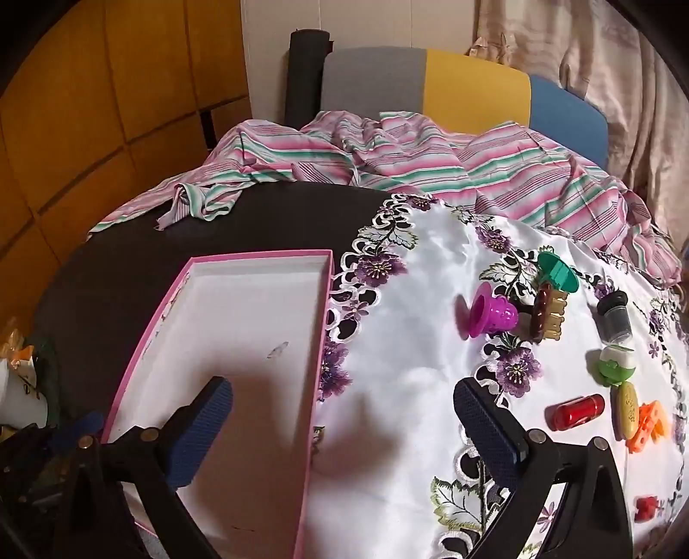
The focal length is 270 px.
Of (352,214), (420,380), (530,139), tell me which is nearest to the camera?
(420,380)

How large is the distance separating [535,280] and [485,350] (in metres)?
0.156

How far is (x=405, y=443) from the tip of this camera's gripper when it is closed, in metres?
0.099

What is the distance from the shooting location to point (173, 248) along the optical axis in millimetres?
365

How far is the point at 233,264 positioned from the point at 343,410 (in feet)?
0.699

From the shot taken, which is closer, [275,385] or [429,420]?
[429,420]

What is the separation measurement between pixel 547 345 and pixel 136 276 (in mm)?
571

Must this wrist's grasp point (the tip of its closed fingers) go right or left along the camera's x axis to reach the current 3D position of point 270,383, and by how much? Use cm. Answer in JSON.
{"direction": "left", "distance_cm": 6.3}

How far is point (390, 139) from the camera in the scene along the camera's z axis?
61.6cm

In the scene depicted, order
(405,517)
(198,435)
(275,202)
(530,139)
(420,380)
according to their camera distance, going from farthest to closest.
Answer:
1. (530,139)
2. (275,202)
3. (420,380)
4. (405,517)
5. (198,435)

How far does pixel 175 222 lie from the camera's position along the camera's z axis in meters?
0.424

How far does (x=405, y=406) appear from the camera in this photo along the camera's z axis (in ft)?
0.645

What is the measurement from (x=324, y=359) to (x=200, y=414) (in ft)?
0.514

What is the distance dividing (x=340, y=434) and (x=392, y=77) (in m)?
0.998

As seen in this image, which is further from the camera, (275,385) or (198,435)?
(275,385)

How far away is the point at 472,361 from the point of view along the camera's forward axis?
8.68 inches

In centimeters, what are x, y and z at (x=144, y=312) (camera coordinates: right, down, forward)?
(-26.1, 1.6, 27.8)

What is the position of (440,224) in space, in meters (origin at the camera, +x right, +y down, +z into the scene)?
(0.145, -0.112, 0.360)

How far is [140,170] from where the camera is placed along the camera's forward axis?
2.080 ft

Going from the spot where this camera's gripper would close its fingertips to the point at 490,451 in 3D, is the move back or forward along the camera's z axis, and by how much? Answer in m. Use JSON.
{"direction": "back", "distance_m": 0.061}

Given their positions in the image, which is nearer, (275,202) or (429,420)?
(429,420)

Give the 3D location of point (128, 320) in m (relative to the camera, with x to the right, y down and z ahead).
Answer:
(-0.288, 0.028, 0.271)

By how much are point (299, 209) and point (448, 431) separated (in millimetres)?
372

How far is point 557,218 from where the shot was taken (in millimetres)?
450

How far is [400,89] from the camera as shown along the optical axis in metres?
0.670

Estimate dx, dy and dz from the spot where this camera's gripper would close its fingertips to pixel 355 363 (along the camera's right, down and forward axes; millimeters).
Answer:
(10, 18, 94)

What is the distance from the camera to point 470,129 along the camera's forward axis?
67.2 cm
